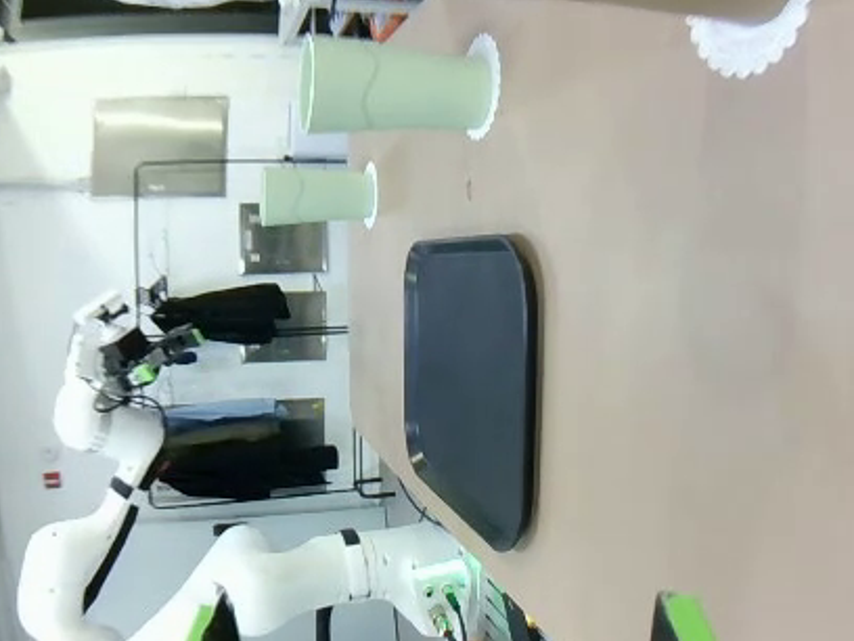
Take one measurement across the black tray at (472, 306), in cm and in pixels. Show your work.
True size ≈ 26.2 cm
Opposite edges: (470, 239), (470, 524)
Size in the image = 524 - 239 = 285 px
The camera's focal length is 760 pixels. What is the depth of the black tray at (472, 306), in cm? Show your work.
Distance = focal length · true size / size in the image = 760 · 26.2 / 285 = 69.9 cm
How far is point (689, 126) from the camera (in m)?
0.368
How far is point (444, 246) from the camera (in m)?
0.724
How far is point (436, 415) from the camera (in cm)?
81.2
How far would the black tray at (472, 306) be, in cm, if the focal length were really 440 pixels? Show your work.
Distance = focal length · true size / size in the image = 440 · 26.2 / 285 = 40.4 cm
